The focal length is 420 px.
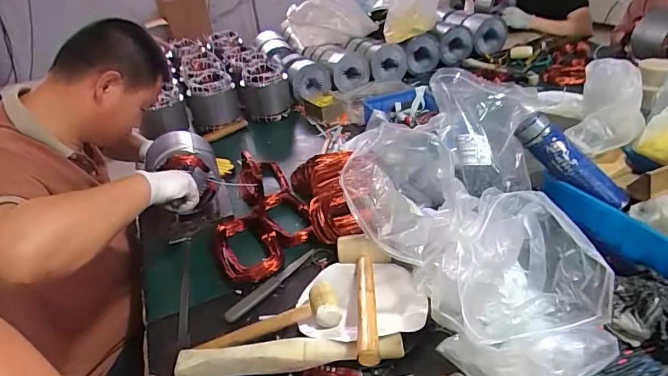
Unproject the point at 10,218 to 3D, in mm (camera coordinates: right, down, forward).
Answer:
(-441, 42, 551)

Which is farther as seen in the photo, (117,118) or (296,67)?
(296,67)

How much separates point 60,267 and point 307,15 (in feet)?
4.73

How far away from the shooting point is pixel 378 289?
735 mm

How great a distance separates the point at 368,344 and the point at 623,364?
0.38m

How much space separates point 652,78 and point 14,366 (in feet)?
4.82

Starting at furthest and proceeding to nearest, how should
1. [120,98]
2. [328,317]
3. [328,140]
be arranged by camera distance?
[328,140], [120,98], [328,317]

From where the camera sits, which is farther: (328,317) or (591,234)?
(591,234)

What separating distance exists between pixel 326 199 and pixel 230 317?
32.3 centimetres

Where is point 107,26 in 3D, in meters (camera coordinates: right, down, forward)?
(-0.463, -0.328, 0.825)

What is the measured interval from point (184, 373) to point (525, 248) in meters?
0.55

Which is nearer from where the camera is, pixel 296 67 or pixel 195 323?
pixel 195 323

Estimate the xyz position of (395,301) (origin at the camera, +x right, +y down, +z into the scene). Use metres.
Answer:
(0.102, 0.190, 0.711)

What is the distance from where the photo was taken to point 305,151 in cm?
132.7

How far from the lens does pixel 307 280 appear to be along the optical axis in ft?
2.65

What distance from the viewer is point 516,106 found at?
911mm

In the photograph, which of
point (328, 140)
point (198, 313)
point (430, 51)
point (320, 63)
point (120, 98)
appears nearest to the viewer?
point (198, 313)

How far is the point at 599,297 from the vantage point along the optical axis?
54.5 centimetres

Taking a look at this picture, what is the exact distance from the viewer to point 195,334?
2.347 ft

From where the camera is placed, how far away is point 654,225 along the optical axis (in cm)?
73.3

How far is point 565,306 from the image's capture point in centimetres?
57.0

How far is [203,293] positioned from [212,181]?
24.9 centimetres

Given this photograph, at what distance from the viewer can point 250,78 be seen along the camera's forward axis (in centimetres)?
138.2
